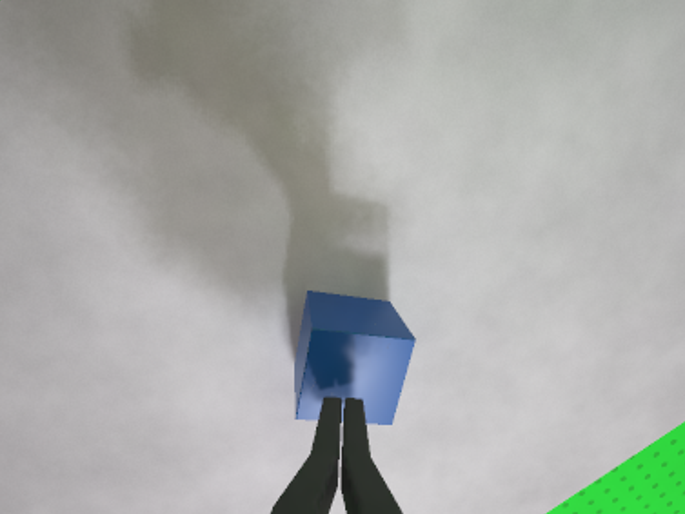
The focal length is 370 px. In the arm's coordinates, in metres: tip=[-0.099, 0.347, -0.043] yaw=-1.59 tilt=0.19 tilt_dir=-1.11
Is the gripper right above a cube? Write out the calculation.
Cube: pixel (351, 355)
Where the gripper would land: (338, 395)
Offset right in the image ~ 0.005 m
Offset up in the image ~ 0.019 m
Image right, in the arm's axes = (cos(yaw), sin(yaw)) = (cos(-1.59), sin(-1.59)) = (-0.019, -1.000)
Image up, in the arm's axes = (-sin(yaw), cos(yaw)) = (1.000, -0.019)
Move = offset right * image right + offset up * image up = 0.005 * (-0.019, -1.000) + 0.019 * (1.000, -0.019) = (0.019, -0.005) m
Target = tip + move = (-0.099, 0.347) + (0.019, -0.005) = (-0.080, 0.342) m
Distance to move = sqrt(0.019**2 + (-0.005)**2) = 0.01965 m
Lined up (within 0.02 m)? 0.01965 < 0.02, so yes
